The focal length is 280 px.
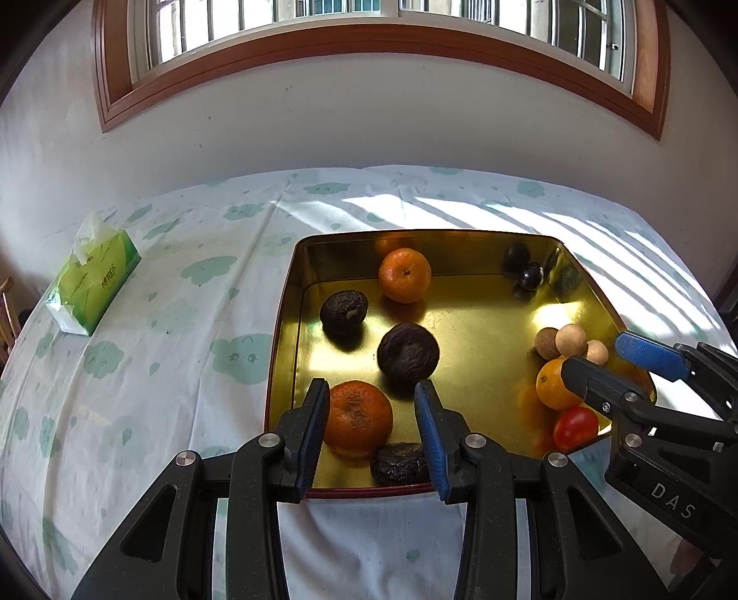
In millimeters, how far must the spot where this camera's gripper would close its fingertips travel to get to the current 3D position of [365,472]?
56

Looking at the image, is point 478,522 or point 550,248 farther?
point 550,248

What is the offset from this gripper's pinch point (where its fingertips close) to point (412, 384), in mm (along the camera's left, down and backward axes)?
(-25, 9, -37)

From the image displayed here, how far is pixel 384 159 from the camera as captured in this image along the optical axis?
21.26 inches

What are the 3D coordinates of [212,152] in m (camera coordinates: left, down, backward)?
(0.365, -0.369, -0.504)

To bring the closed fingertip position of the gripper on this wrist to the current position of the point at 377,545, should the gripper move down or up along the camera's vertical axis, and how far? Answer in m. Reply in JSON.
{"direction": "down", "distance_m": 0.088}

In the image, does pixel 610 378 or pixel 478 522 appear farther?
pixel 610 378

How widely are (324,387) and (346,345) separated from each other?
0.302 feet

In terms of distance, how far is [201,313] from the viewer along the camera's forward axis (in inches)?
8.80

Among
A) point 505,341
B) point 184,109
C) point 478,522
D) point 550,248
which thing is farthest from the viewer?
point 184,109

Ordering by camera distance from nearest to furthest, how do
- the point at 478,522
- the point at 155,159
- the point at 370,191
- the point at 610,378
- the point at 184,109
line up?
the point at 478,522 → the point at 610,378 → the point at 370,191 → the point at 184,109 → the point at 155,159

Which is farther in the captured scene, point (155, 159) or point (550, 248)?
point (155, 159)

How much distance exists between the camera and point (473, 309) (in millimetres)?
224

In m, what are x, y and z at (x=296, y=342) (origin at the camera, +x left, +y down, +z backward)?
(0.052, 0.021, -0.195)

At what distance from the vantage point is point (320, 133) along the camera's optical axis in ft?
1.633

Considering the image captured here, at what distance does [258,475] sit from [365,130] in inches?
23.58

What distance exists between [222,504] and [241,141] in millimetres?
646

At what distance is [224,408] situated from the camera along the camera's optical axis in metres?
0.165

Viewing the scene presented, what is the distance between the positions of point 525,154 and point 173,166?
0.845 m

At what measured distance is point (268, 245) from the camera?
28.9 cm

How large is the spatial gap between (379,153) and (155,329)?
0.523 metres

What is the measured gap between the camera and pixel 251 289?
0.242 meters

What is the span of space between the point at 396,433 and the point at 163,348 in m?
0.201

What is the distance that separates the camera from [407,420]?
6.43 inches

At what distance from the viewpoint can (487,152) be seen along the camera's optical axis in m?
0.513

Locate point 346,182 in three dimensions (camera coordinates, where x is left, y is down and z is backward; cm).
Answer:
(3.6, -19.4, -39.4)

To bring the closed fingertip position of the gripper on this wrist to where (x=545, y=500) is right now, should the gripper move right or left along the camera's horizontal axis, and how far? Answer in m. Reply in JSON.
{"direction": "right", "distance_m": 0.047}
